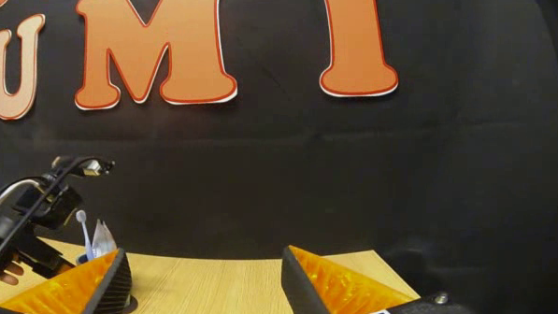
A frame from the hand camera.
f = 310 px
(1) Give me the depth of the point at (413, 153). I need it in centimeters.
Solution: 53.6 centimeters.
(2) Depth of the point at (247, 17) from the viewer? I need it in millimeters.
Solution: 485 millimeters.
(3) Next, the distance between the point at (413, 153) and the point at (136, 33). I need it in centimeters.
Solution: 60.1 centimeters.
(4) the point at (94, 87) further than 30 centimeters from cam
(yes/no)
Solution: Yes.
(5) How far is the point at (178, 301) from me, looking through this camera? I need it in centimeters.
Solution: 42.4 centimeters.
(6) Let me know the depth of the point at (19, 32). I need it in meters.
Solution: 0.498 meters.
